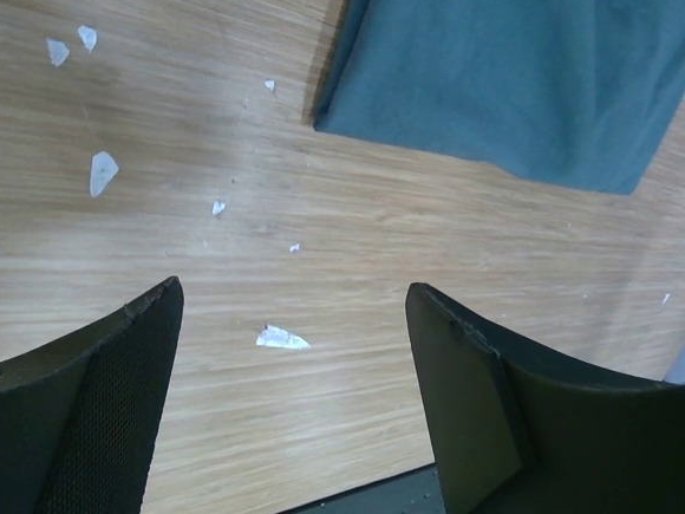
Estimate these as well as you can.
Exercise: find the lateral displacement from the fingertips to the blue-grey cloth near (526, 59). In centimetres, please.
Estimate: 11.4 centimetres right.

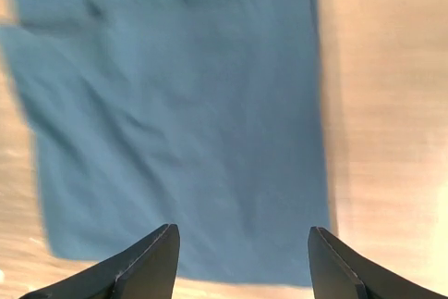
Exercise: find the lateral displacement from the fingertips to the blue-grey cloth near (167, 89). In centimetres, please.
Estimate: 6.0 centimetres left.

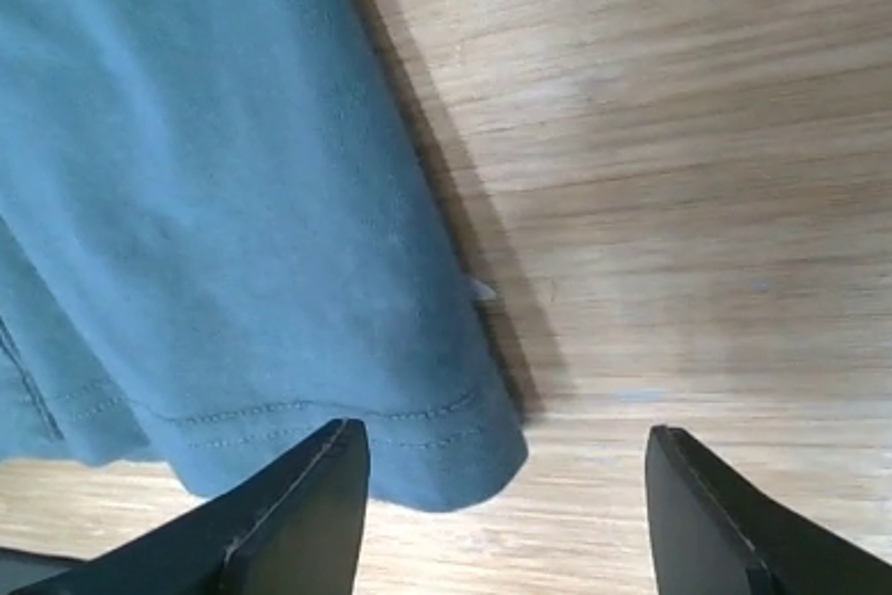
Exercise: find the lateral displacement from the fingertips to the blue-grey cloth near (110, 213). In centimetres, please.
Estimate: 8.1 centimetres left.

